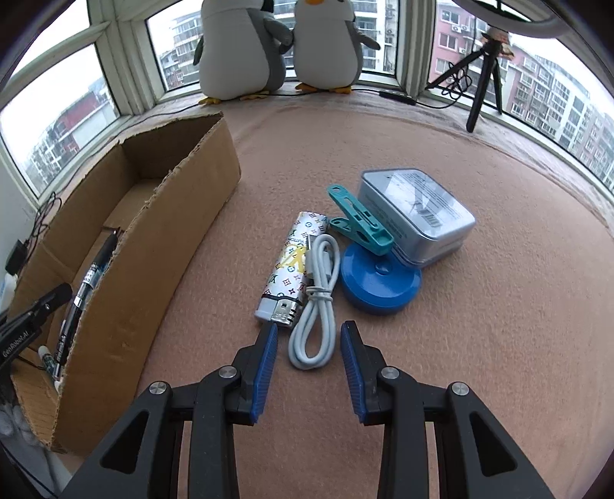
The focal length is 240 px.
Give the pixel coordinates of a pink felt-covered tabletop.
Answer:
(461, 326)

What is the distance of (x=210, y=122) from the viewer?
157 mm

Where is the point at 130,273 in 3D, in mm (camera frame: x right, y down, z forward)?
(-89, 4, 95)

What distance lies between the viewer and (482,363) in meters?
0.107

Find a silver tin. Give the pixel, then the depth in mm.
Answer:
[416, 215], 122 mm

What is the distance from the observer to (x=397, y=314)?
130 millimetres

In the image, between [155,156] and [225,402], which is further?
[155,156]

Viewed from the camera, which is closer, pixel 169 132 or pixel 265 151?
pixel 169 132

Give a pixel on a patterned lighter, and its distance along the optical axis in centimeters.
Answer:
(290, 265), 13.9 centimeters

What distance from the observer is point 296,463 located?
9.0cm

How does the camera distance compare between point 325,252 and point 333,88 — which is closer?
point 325,252

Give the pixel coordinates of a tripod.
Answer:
(486,73)

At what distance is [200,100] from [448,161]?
51.6cm

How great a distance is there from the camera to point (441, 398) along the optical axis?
6.6cm

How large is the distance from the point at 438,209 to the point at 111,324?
0.640ft

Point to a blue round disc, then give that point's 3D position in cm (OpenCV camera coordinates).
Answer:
(378,286), at (3.9, 1.1, 12.6)

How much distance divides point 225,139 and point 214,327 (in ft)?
0.440

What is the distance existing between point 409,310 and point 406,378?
0.214ft

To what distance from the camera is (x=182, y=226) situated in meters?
0.131

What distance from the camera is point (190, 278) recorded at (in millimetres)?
151

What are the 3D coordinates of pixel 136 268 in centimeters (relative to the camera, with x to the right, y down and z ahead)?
(-8.8, 0.1, 9.8)

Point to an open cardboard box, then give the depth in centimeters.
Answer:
(161, 246), 11.6 centimeters

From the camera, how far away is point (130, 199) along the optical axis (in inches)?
8.08
